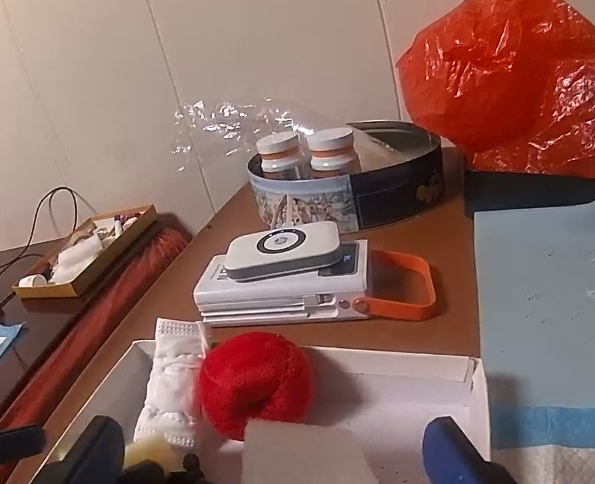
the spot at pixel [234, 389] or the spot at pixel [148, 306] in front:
the spot at pixel [234, 389]
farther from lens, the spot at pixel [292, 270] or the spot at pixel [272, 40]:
the spot at pixel [272, 40]
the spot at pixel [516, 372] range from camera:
9.6 inches
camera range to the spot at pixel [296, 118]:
22.3 inches
